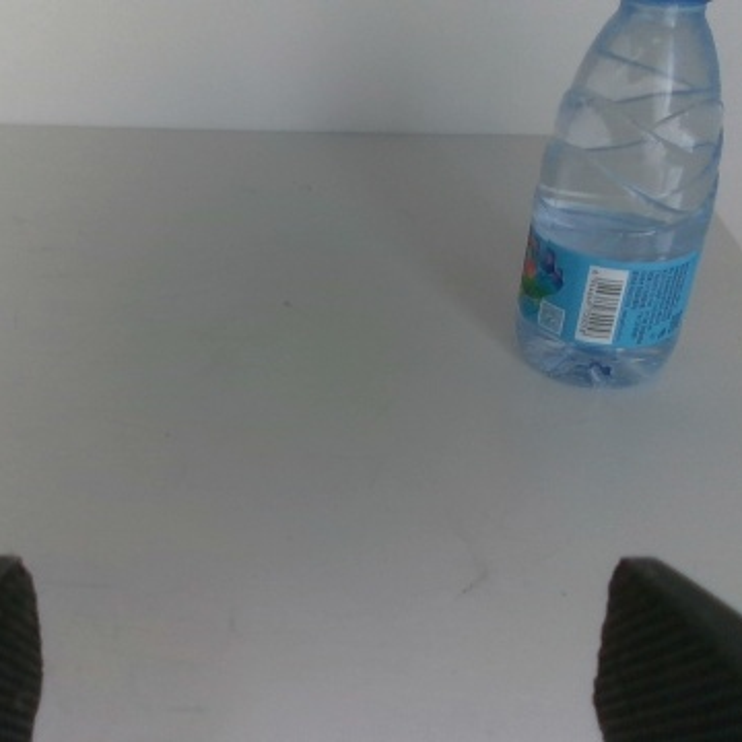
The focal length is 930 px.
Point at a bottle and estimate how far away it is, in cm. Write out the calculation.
Location: (631, 161)
Opposite edges: (543, 174), (711, 205)
Span in the image = sqrt((711 - 543)^2 + (205 - 174)^2) = 171 px
Actual span ≈ 6.0 cm
Distance from the camera = focal length * actual span / span in the image = 930 * 6.0 / 171 = 32.6 cm
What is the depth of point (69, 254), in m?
0.495
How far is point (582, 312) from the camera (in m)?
0.360
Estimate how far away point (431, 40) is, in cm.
59.2
